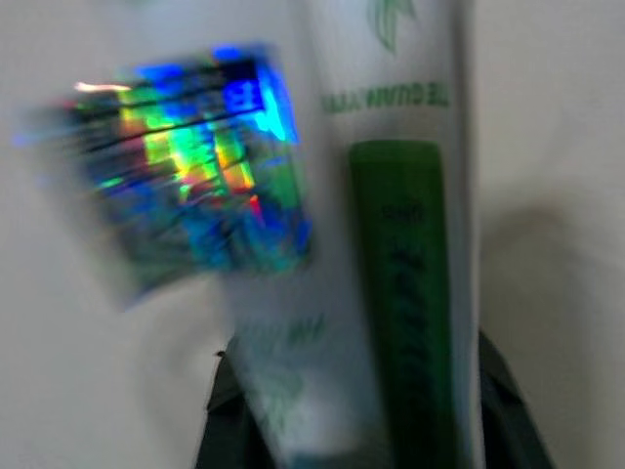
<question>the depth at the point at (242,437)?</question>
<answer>around 6 cm</answer>
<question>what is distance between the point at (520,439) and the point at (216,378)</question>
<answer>around 5 cm</answer>
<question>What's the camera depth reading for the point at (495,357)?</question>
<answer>around 7 cm</answer>
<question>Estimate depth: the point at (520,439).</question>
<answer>around 6 cm</answer>
